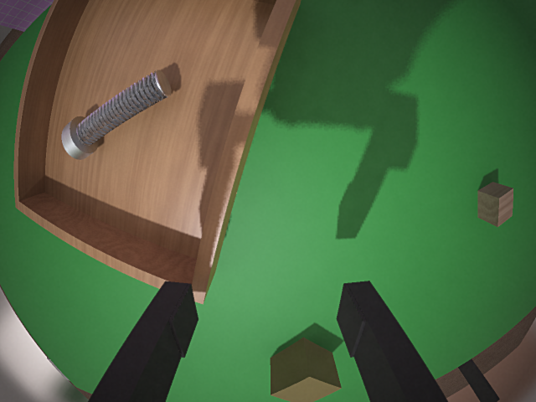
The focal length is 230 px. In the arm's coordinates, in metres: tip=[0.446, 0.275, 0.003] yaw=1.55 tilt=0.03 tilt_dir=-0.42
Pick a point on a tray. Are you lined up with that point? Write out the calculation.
Tray: pixel (158, 149)
Going straight down, the gripper lands at: (268, 256)
Error right in the image ~ -0.060 m
Error up in the image ~ 0.064 m
Image right, in the arm's axes = (cos(yaw), sin(yaw)) = (cos(1.55), sin(1.55)) = (0.021, 1.000)
Image up, in the arm's axes = (-sin(yaw), cos(yaw)) = (-1.000, 0.021)
Move = error right * image right + error up * image up = -0.060 * (0.021, 1.000) + 0.064 * (-1.000, 0.021) = (-0.065, -0.059) m
Target = tip + move = (0.446, 0.275) + (-0.065, -0.059) = (0.381, 0.216) m
Length of the move = sqrt((-0.065)**2 + (-0.059)**2) = 0.088 m
Lined up (within 0.02 m)? 0.088 >= 0.02, so no
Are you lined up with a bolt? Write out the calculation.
Bolt: pixel (113, 115)
Going straight down, the gripper lands at: (268, 256)
Error right in the image ~ -0.078 m
Error up in the image ~ 0.084 m
Image right, in the arm's axes = (cos(yaw), sin(yaw)) = (cos(1.55), sin(1.55)) = (0.021, 1.000)
Image up, in the arm's axes = (-sin(yaw), cos(yaw)) = (-1.000, 0.021)
Move = error right * image right + error up * image up = -0.078 * (0.021, 1.000) + 0.084 * (-1.000, 0.021) = (-0.086, -0.076) m
Target = tip + move = (0.446, 0.275) + (-0.086, -0.076) = (0.360, 0.199) m
Length of the move = sqrt((-0.086)**2 + (-0.076)**2) = 0.115 m
Lined up (within 0.02 m)? 0.115 >= 0.02, so no
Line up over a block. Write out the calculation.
Block: pixel (495, 203)
Going straight down, the gripper lands at: (268, 256)
Error right in the image ~ 0.161 m
Error up in the image ~ 0.037 m
Image right, in the arm's axes = (cos(yaw), sin(yaw)) = (cos(1.55), sin(1.55)) = (0.021, 1.000)
Image up, in the arm's axes = (-sin(yaw), cos(yaw)) = (-1.000, 0.021)
Move = error right * image right + error up * image up = 0.161 * (0.021, 1.000) + 0.037 * (-1.000, 0.021) = (-0.034, 0.162) m
Target = tip + move = (0.446, 0.275) + (-0.034, 0.162) = (0.412, 0.437) m
Length of the move = sqrt((-0.034)**2 + 0.162**2) = 0.166 m
Lined up already (within 0.02 m)? 0.166 >= 0.02, so no
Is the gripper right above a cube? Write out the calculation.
Cube: pixel (303, 373)
Going straight down, the gripper lands at: (268, 256)
Error right in the image ~ 0.025 m
Error up in the image ~ -0.078 m
Image right, in the arm's axes = (cos(yaw), sin(yaw)) = (cos(1.55), sin(1.55)) = (0.021, 1.000)
Image up, in the arm's axes = (-sin(yaw), cos(yaw)) = (-1.000, 0.021)
Move = error right * image right + error up * image up = 0.025 * (0.021, 1.000) + (-0.078) * (-1.000, 0.021) = (0.079, 0.023) m
Target = tip + move = (0.446, 0.275) + (0.079, 0.023) = (0.525, 0.298) m
Length of the move = sqrt(0.079**2 + 0.023**2) = 0.082 m
Lined up (within 0.02 m)? 0.082 >= 0.02, so no
